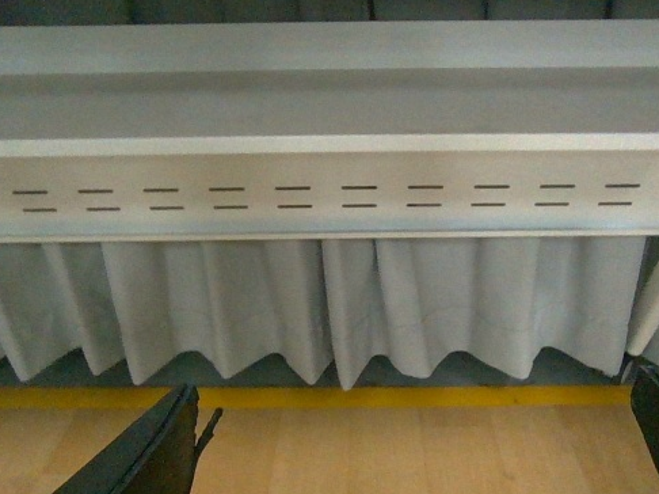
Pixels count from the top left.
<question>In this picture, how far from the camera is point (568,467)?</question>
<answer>30.3 inches</answer>
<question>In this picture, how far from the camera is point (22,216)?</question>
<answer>30.7 inches</answer>
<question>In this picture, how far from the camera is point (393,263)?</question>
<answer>32.9 inches</answer>
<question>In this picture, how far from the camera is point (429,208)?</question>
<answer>30.2 inches</answer>
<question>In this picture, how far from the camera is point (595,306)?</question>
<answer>32.7 inches</answer>
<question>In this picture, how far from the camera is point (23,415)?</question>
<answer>36.4 inches</answer>
